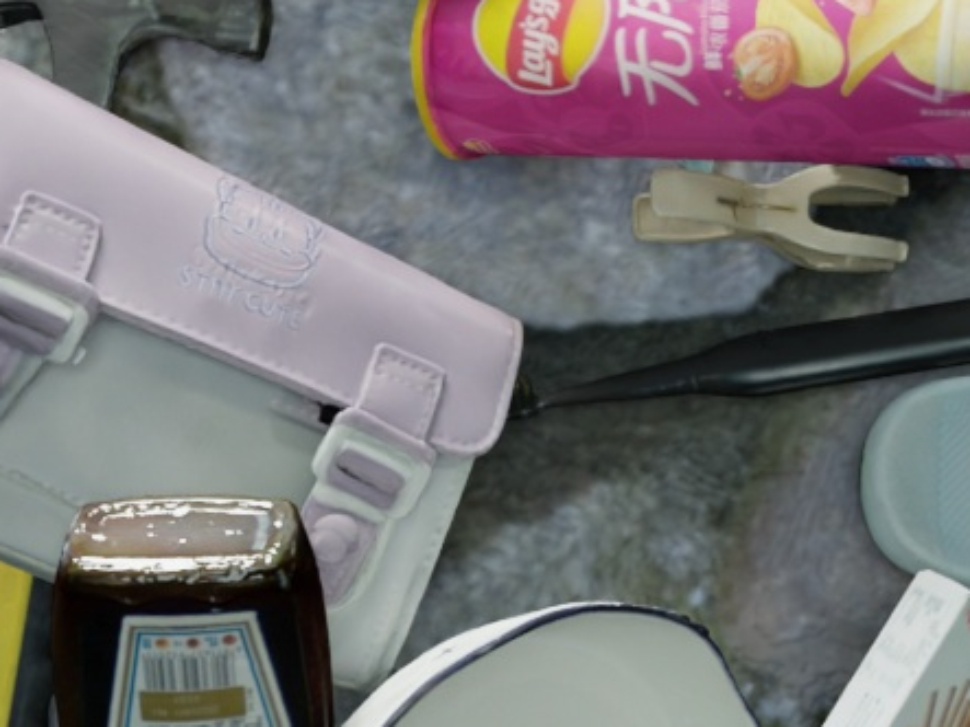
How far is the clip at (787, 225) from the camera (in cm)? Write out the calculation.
Edge pixels: (633, 199), (903, 197)
Physical span ≈ 9.9 cm
Span in the image = √((903 − 633)² + (199 − 197)²) = 270 px
Focal length ≈ 2010 px
Distance = focal length × physical span ÷ span in the image = 2010 × 9.9 ÷ 270 = 73.7 cm
